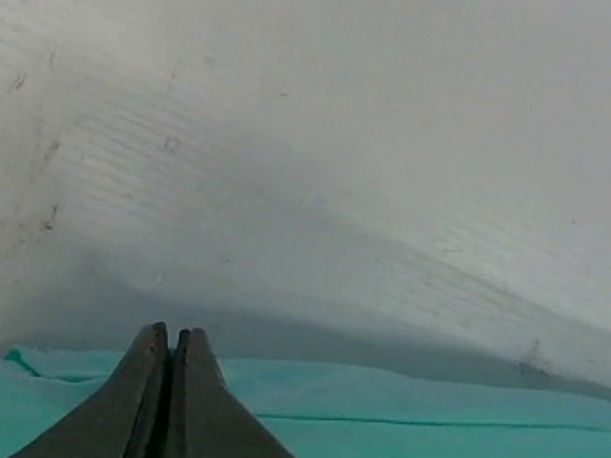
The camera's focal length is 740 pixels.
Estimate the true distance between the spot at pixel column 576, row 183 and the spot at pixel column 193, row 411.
Approximately 23.5 cm.
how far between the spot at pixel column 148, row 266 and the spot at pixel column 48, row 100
Approximately 6.2 cm.
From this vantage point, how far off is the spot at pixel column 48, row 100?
Approximately 22.2 cm.
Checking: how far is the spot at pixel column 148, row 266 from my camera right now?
Approximately 24.1 cm.
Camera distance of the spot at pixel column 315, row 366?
Approximately 26.6 cm.
